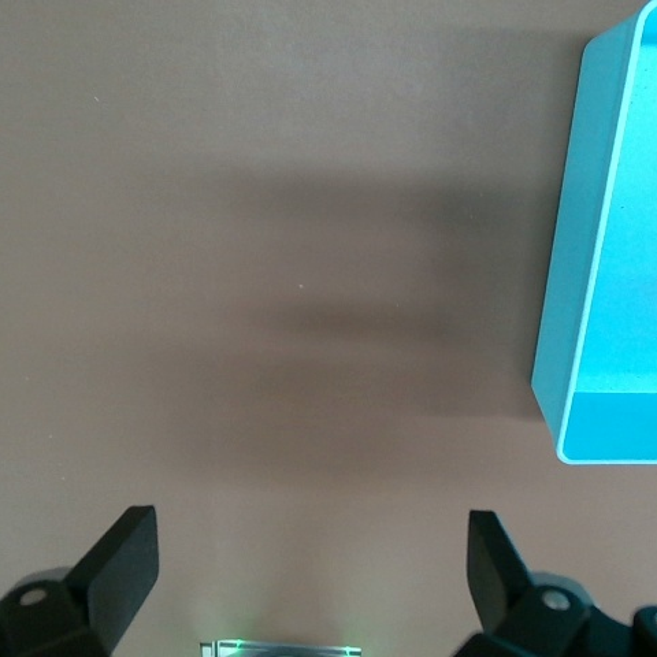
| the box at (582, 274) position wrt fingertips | right: 17.7 centimetres, up: 7.5 centimetres and forward: 22.1 centimetres |
